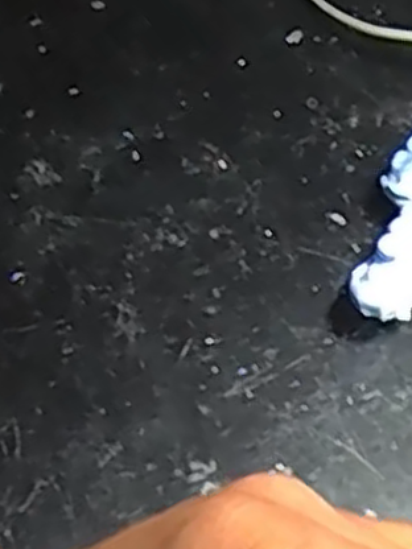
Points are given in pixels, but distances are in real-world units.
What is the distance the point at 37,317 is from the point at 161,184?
0.233 feet

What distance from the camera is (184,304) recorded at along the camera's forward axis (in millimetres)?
327

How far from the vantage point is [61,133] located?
14.88 inches

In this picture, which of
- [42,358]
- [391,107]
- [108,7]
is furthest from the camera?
[108,7]

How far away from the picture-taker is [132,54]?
16.09 inches

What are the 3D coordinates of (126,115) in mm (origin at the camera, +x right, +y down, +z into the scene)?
(-32, -64, 383)

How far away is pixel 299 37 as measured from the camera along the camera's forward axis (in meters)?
0.409

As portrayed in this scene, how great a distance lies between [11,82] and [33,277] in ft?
0.350

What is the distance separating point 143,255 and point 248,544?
199 millimetres

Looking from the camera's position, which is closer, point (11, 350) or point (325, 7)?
point (11, 350)

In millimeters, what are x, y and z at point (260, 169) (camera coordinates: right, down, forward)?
(21, -40, 366)

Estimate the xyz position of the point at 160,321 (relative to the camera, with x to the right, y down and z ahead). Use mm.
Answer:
(-15, 15, 323)

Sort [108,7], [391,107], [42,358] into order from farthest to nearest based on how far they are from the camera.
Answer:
[108,7] > [391,107] > [42,358]

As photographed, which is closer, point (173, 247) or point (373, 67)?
point (173, 247)

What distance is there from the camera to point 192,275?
1.100 feet

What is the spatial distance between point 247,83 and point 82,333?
0.140 meters

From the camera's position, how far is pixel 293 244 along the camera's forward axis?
13.49 inches

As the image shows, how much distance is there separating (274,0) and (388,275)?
0.162m

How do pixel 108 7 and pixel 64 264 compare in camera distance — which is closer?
pixel 64 264

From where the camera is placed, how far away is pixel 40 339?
1.052 feet

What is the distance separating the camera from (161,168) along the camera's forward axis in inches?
14.42

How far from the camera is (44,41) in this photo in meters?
0.415

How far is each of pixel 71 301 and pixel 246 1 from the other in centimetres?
17.4
